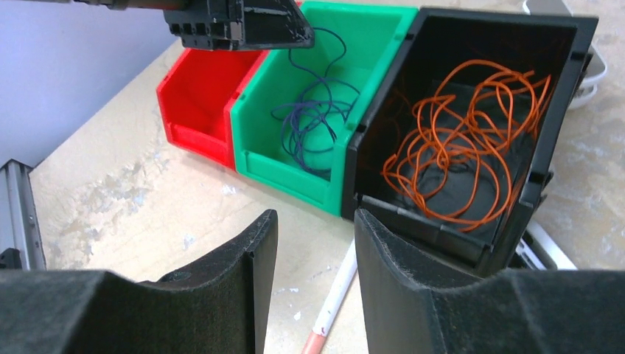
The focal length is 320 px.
Prompt: How far off is the black plastic bin near column 501, row 22 from whoever took this picture, in millimeters? Just the number.
Response: 231

Prompt: Where along the depth axis is the surface at column 593, row 146, counting from the camera, in millimeters? Just the number.
Response: 247

Prompt: What is the Euclidean distance between the surface at column 417, row 326 and the black plastic bin near column 501, row 22, in millimeters? Just the number.
Response: 253

